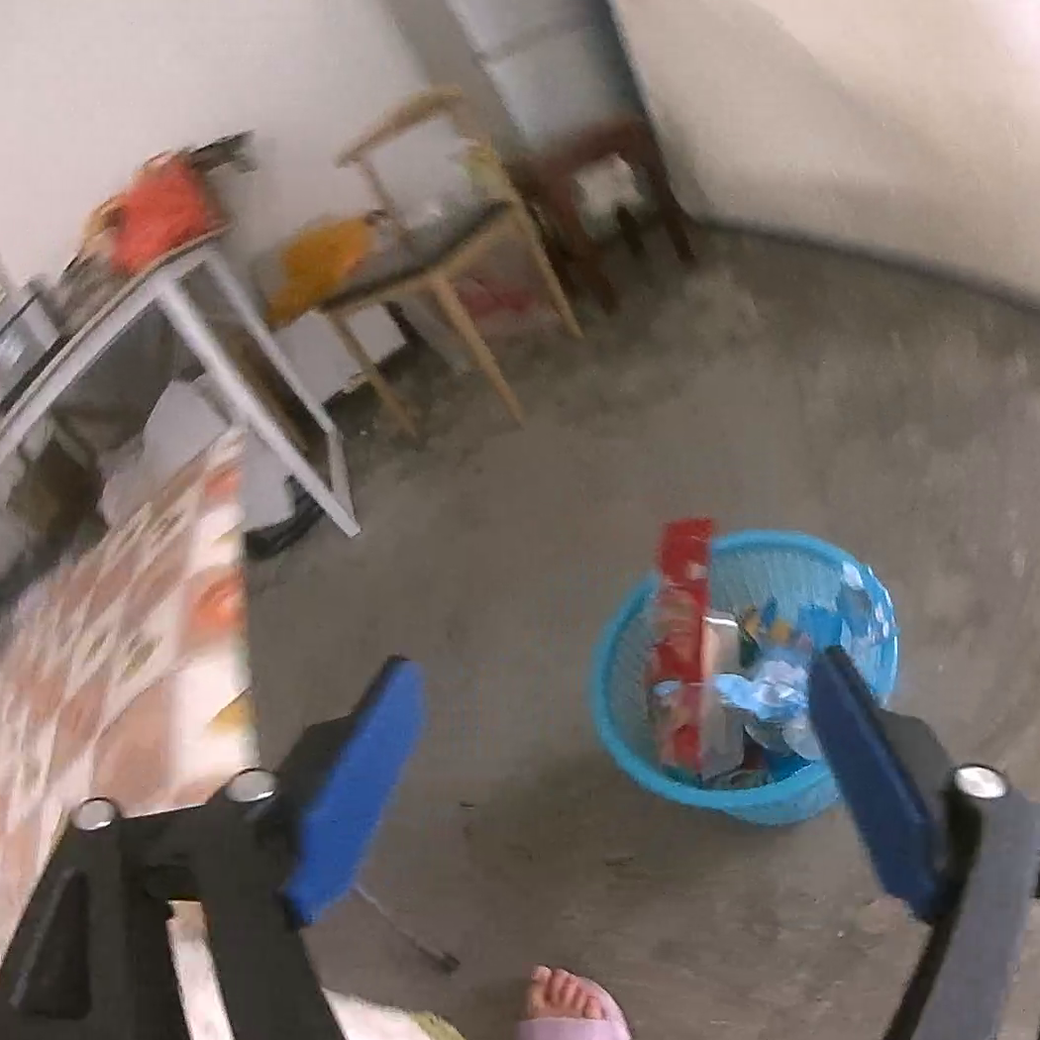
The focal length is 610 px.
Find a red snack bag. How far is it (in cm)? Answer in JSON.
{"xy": [679, 605], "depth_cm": 42.7}
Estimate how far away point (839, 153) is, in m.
1.096
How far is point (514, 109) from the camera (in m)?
1.524
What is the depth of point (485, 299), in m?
1.531
